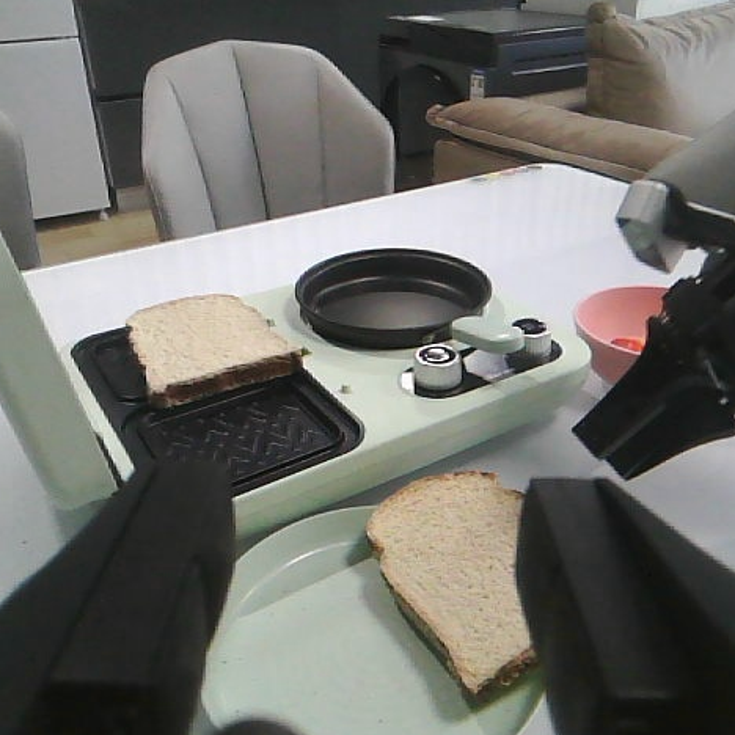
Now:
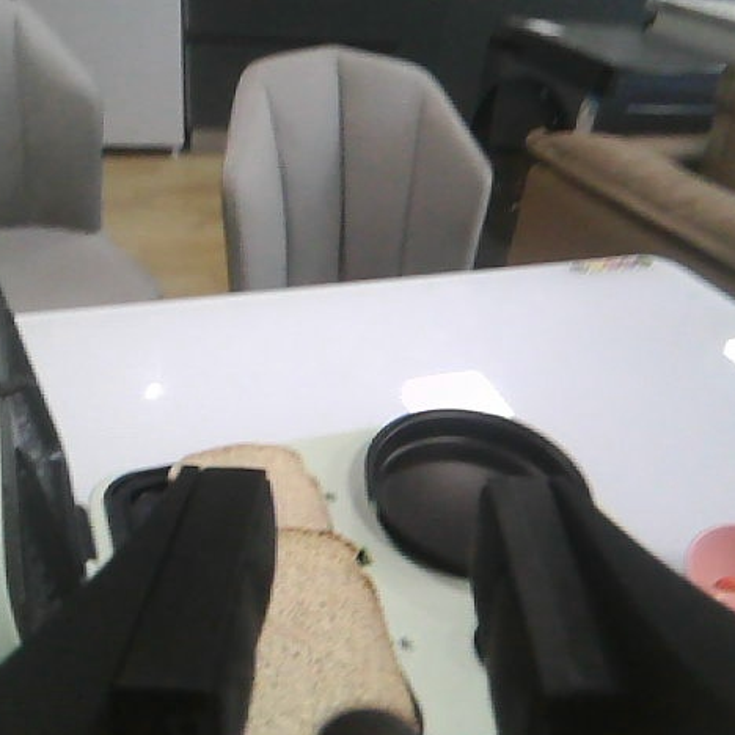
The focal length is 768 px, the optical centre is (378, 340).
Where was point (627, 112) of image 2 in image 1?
[512, 75]
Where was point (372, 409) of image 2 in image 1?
hidden
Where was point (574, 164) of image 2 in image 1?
[472, 124]
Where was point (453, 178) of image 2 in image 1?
[357, 139]
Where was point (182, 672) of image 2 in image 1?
on the gripper
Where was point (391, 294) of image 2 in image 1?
[311, 217]
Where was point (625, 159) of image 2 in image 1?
[516, 110]
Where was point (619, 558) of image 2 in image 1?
on the gripper
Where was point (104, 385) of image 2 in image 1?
[61, 310]
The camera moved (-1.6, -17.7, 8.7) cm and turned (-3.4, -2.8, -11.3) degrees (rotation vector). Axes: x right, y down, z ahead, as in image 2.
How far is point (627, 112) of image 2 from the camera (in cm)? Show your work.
Match in image 1: (512, 75)
Lens distortion: small
Without the rotation = (512, 75) rotated by (3.4, 2.8, 11.3) degrees = (610, 56)
Disparity in y = 56 − 112 = -56 px
Pixels from centre = 56 − 340 = -284 px
Depth = (focal length × move down − pixels from centre × move ahead) / disparity = (768 × (-17.7) − (-284) × 8.7) / (-56) = (-13593.6 − (-2470.8)) / (-56) = -11122.8 / (-56) = 198.6 cm
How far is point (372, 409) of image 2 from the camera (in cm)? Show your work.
Match in image 1: hidden, so can't triangulate
Depth by eye ≈ 72.5 cm
